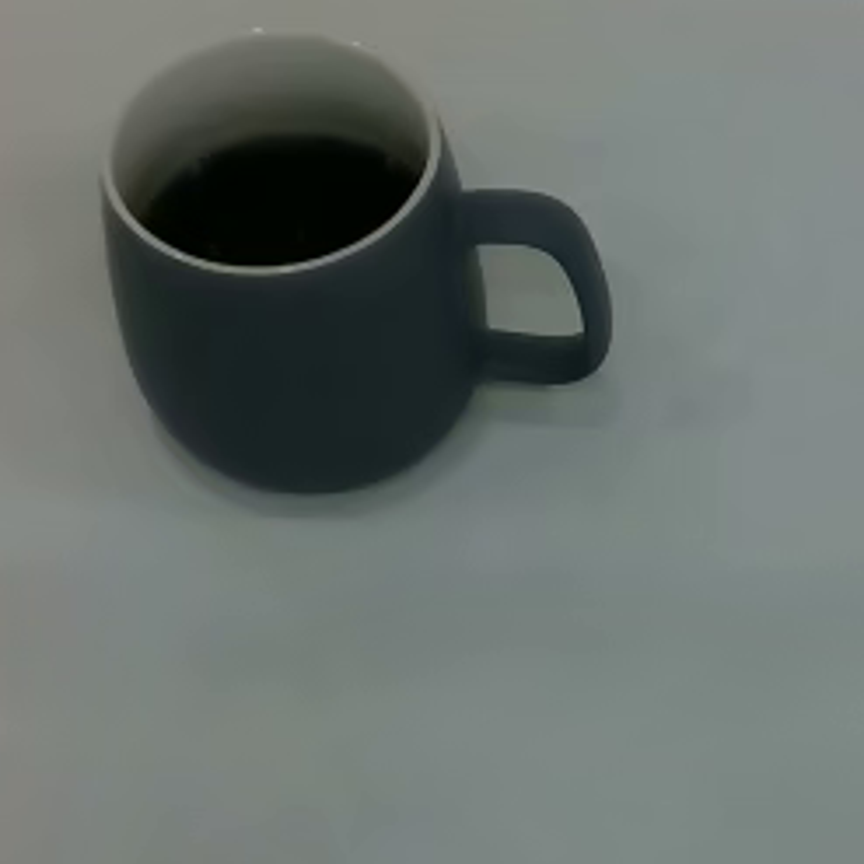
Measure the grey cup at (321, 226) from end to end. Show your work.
Real size ≈ 11.3 cm
Endpoints: (229, 44), (434, 446)
Size in the image = √((434 − 229)² + (446 − 44)²) = 451 px
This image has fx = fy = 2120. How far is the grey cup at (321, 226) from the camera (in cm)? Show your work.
Depth = focal length × real size ÷ size in the image = 2120 × 11.3 ÷ 451 = 53.1 cm
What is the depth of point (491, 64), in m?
0.657
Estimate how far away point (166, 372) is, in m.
0.549
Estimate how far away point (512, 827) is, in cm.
52.4
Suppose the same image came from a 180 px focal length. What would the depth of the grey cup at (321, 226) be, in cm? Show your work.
Depth = focal length × real size ÷ size in the image = 180 × 11.3 ÷ 451 = 4.5 cm
